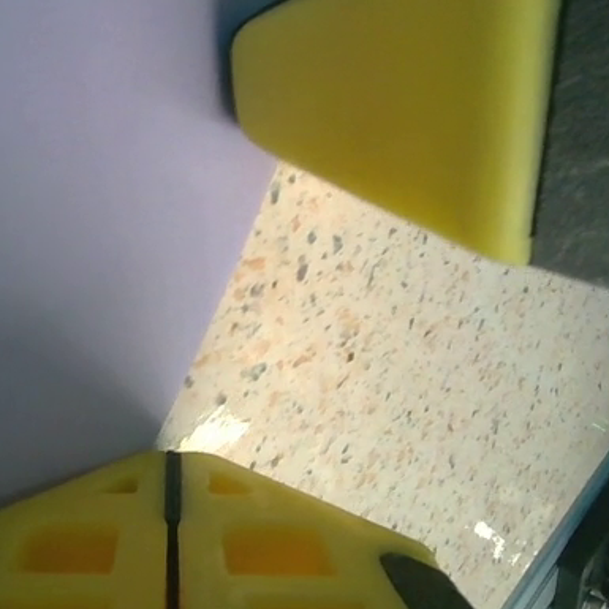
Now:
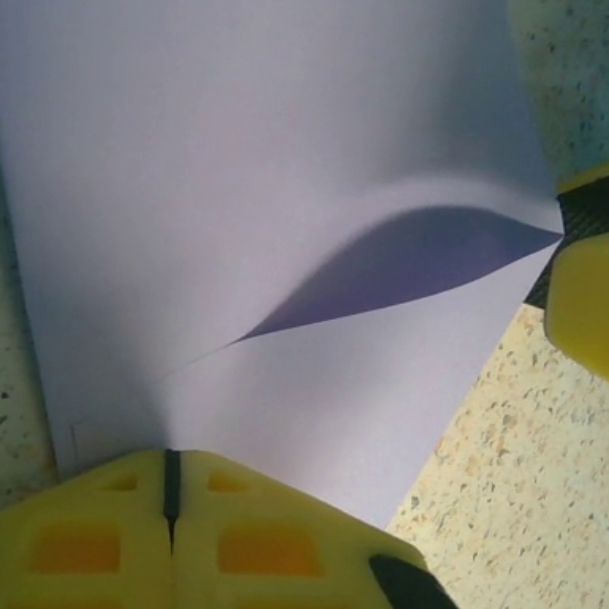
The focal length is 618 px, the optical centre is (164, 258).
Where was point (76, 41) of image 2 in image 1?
out of view
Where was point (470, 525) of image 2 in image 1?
[404, 285]
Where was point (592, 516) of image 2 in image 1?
[526, 290]
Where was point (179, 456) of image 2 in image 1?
on the gripper
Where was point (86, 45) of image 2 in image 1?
out of view
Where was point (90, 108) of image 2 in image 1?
out of view
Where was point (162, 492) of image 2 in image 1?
on the gripper
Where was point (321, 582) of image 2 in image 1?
on the gripper
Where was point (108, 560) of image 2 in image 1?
on the gripper
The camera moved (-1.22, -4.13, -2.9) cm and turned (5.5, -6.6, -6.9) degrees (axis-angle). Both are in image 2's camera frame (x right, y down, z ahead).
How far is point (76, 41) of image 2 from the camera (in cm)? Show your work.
Match in image 1: out of view, so can't triangulate
Estimated depth ≈ 7.2 cm
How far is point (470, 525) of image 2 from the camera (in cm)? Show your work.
Match in image 1: (404, 285)
Lens distortion: small
Corrected for the turn = (404, 285) rotated by (-5.5, 6.6, 6.9) degrees = (484, 383)
Parallax in y = 383 − 525 = -142 px
Pixels from centre = 383 − 258 = 125 px
Depth = (focal length × move down − pixels from centre × move ahead) / parallax = (618 × (-4.13) − 125 × (-2.9)) / (-142) = (-2552.34 − (-362.5)) / (-142) = -2189.84 / (-142) = 15.4 cm
